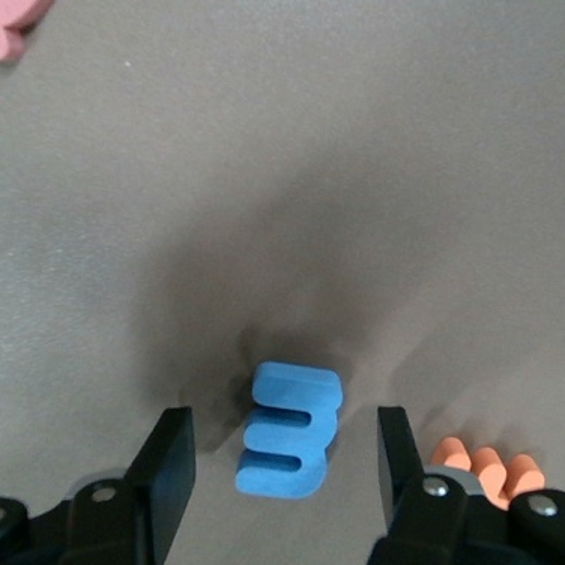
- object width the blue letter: 2 cm
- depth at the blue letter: 15 cm
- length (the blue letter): 4 cm
